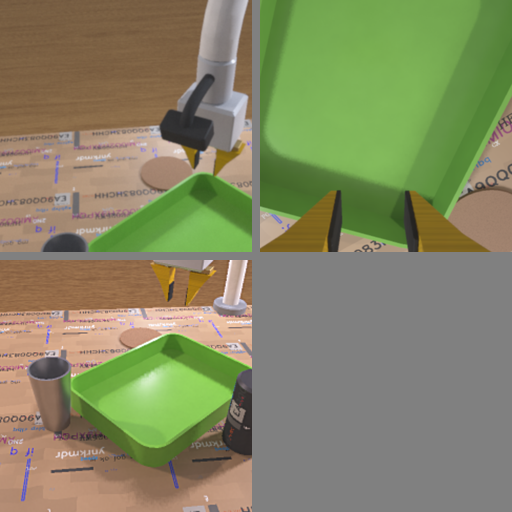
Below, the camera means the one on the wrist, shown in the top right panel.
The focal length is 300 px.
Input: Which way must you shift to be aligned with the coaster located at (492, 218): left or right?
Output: Right
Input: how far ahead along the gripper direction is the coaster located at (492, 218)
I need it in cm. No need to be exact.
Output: Roughly 19 cm
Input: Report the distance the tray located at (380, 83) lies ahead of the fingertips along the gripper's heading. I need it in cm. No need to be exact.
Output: Roughly 18 cm
